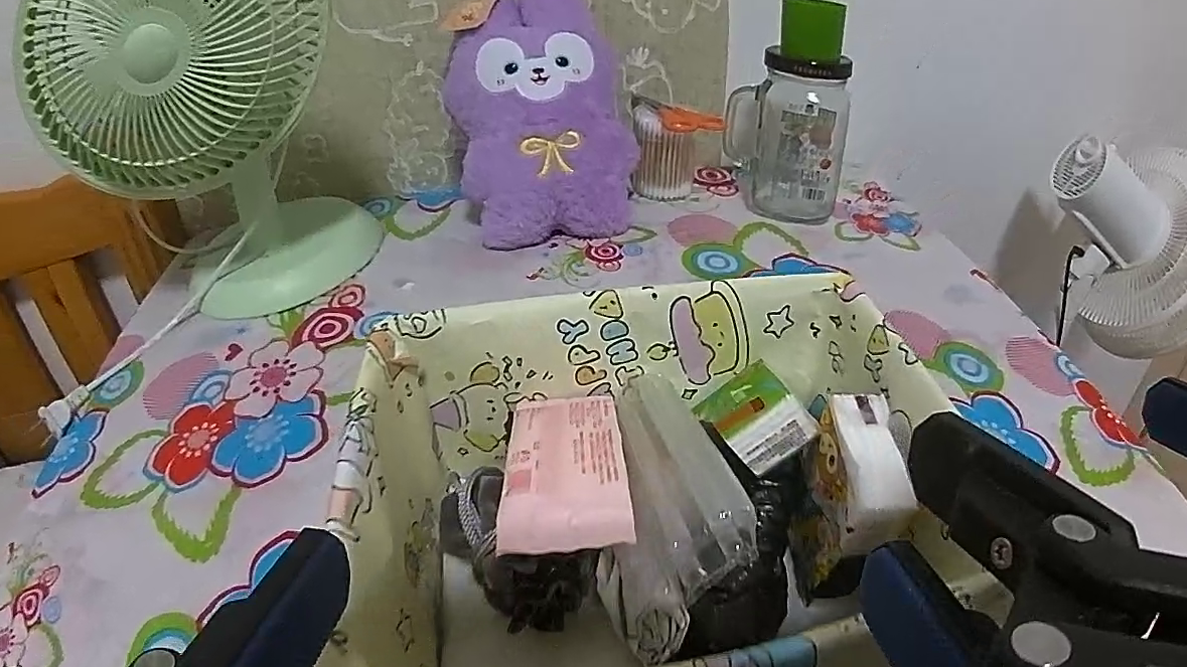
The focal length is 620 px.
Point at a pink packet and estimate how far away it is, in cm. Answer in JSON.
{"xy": [565, 481], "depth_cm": 18.7}
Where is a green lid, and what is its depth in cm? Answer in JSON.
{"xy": [814, 27], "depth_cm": 40.6}
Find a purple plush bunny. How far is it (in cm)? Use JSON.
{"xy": [540, 129], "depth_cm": 43.2}
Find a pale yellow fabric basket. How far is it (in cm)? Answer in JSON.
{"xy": [394, 461], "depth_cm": 20.2}
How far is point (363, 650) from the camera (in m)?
0.13
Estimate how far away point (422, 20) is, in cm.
46.9
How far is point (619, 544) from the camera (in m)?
0.17
